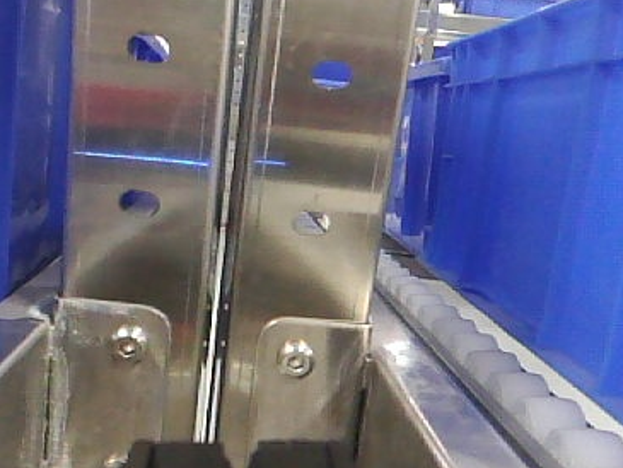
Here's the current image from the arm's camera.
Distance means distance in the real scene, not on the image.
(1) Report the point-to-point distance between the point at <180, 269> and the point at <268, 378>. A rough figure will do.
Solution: ~2 inches
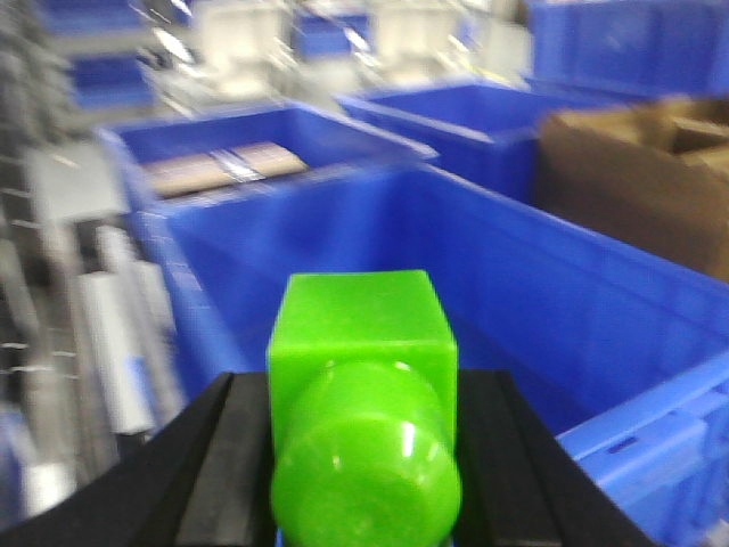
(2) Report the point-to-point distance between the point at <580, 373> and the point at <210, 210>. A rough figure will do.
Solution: ~15 inches
